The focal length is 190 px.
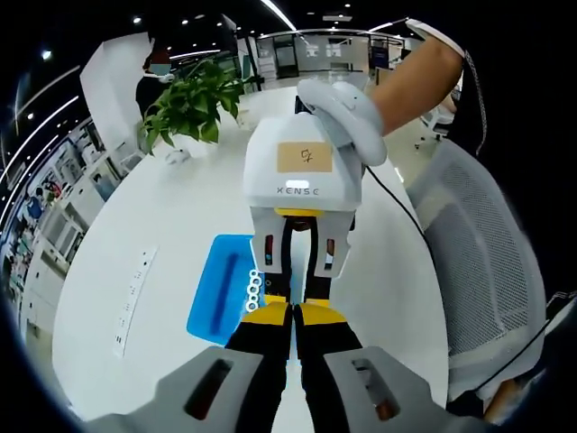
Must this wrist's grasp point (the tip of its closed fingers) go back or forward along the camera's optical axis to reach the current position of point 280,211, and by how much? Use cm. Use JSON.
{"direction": "back", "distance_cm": 1.9}

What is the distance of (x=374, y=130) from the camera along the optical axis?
79 millimetres

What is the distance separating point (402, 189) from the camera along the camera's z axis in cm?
38.7

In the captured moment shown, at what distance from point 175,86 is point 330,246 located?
70.4cm

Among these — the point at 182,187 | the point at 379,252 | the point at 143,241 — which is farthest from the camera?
the point at 182,187

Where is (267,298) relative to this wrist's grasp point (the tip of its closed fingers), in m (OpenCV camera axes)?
(-0.025, 0.014, 0.046)

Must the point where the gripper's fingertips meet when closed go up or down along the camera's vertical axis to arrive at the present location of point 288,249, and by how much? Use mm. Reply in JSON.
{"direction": "up", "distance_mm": 31}

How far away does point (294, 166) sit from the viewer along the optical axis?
85mm

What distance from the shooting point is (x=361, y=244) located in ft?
1.03

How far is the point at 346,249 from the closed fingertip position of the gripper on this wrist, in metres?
0.07

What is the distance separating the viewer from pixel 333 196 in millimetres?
84

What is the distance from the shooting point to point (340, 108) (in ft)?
0.26

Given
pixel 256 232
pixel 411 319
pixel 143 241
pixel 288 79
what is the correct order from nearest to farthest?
1. pixel 256 232
2. pixel 411 319
3. pixel 143 241
4. pixel 288 79

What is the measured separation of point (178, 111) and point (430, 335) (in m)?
0.77

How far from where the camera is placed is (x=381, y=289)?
0.838ft

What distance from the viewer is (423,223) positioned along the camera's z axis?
359 mm

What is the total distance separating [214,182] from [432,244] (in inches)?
22.47

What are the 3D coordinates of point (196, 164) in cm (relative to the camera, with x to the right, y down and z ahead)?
(-33.8, -19.0, 60.1)

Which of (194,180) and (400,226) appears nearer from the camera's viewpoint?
(400,226)

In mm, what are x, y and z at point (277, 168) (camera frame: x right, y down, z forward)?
(-6, -23, 86)

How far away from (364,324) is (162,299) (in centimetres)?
35.3

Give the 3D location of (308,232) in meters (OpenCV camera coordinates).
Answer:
(0.033, 0.026, 0.347)

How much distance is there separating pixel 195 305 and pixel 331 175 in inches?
9.80

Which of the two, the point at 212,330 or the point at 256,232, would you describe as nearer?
the point at 256,232

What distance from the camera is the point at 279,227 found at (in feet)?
0.51

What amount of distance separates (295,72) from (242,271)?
21.128ft

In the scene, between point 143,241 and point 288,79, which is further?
point 288,79
